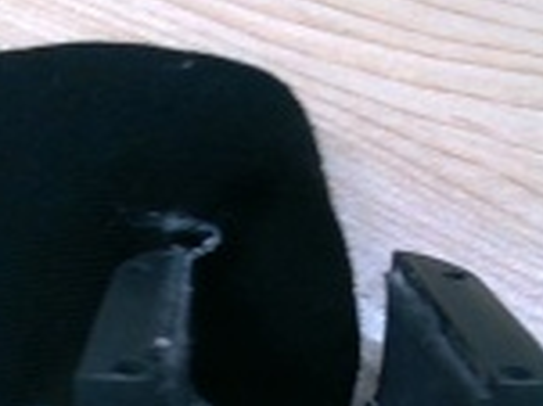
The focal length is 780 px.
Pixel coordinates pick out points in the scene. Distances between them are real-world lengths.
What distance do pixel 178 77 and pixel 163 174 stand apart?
17mm

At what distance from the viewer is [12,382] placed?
0.09 metres

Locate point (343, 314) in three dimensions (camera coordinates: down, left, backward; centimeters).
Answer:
(1.4, -0.9, -9.7)

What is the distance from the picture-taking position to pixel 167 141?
10.8 cm

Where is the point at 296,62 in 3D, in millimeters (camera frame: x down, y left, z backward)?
(-24, -4, -142)

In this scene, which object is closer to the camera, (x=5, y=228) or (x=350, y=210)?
(x=5, y=228)

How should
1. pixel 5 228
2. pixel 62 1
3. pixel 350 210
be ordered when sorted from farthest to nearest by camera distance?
pixel 62 1 > pixel 350 210 > pixel 5 228

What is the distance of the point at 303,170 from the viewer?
0.349ft

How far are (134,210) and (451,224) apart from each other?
0.167ft

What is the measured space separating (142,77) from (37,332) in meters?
0.04

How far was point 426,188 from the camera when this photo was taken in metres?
0.13

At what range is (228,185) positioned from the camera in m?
0.10

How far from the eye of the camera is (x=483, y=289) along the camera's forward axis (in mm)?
86

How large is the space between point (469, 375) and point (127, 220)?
5.0 centimetres

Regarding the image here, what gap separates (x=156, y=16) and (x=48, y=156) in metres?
0.05

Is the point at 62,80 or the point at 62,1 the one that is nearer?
the point at 62,80

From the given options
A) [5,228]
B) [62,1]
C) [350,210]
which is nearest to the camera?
[5,228]

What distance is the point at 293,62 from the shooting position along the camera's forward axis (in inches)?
5.61

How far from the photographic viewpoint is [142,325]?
7.8 centimetres

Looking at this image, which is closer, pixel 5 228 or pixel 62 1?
pixel 5 228

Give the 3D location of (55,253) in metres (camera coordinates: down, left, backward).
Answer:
(0.007, 0.028, -0.101)

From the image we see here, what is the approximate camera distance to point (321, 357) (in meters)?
0.10

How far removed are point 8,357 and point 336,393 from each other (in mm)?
41
